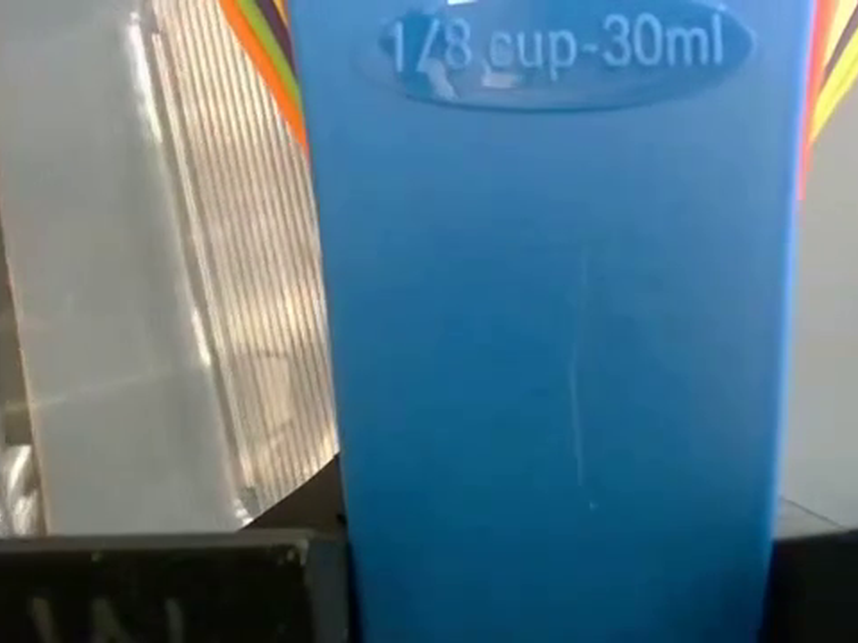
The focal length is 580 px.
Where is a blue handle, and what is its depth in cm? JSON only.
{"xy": [553, 447], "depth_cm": 5.5}
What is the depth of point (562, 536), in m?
0.056
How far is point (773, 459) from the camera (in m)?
0.055
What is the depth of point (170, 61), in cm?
22.0
